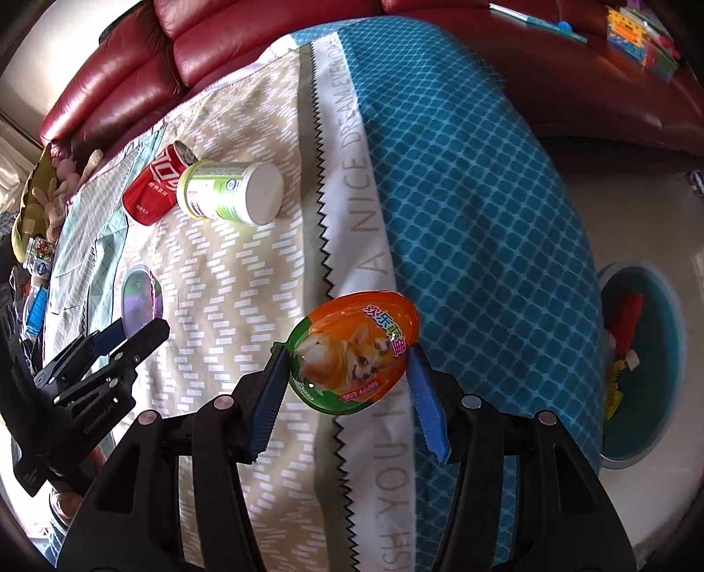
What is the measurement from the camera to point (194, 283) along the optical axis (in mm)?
214

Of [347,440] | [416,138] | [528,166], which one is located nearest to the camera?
[347,440]

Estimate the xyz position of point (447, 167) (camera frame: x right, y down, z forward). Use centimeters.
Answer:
(7.3, -8.5, 17.5)

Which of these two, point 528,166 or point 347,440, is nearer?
point 347,440

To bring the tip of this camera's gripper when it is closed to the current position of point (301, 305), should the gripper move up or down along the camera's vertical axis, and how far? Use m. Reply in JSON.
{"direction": "up", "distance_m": 0.022}

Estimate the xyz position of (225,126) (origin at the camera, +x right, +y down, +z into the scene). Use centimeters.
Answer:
(-15.4, -19.8, 27.4)

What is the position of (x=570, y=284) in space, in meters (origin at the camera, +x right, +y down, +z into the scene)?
(0.145, 0.000, 0.132)

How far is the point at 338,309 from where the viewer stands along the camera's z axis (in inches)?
4.78

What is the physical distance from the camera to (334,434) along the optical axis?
135mm

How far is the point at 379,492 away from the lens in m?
0.125

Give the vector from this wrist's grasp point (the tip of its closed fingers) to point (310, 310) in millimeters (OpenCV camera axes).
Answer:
(-25, -20, 41)

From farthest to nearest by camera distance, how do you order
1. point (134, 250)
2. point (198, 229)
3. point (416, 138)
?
1. point (134, 250)
2. point (198, 229)
3. point (416, 138)

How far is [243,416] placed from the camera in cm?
7.2

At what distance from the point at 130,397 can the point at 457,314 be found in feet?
0.696

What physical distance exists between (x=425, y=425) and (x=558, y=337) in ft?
0.368

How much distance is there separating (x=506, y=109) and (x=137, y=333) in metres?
0.337

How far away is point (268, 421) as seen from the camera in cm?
8.2

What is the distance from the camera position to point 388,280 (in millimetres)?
167

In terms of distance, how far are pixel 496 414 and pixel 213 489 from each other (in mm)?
80

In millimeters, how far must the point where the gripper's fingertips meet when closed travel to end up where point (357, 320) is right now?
26

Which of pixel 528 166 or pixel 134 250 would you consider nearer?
pixel 528 166

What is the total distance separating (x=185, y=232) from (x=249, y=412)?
0.232 metres

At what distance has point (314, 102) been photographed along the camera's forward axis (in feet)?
0.762

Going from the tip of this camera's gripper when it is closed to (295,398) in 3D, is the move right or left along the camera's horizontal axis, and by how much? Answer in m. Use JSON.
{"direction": "left", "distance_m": 0.035}

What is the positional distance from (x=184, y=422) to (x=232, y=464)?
26 millimetres

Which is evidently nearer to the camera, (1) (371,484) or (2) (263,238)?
(1) (371,484)

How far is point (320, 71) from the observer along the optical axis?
0.252 m
